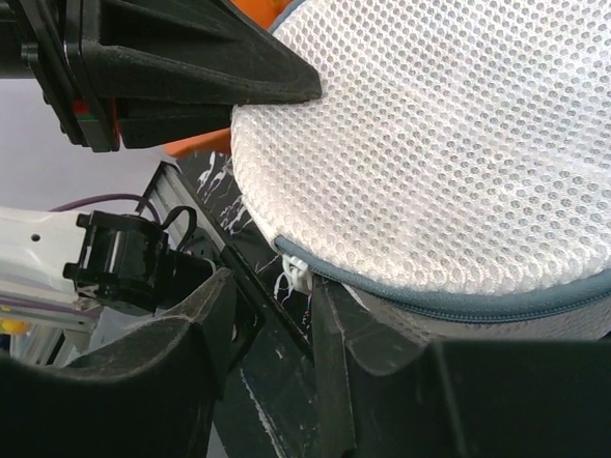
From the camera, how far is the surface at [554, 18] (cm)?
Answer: 15.1 cm
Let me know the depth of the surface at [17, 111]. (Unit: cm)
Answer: 58.1 cm
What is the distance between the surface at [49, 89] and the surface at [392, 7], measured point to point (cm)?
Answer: 12.8 cm
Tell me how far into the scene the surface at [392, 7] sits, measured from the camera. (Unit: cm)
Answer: 17.4 cm
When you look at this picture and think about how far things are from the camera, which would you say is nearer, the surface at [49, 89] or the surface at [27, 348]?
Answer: the surface at [49, 89]
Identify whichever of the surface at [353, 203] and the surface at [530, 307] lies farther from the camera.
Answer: the surface at [353, 203]
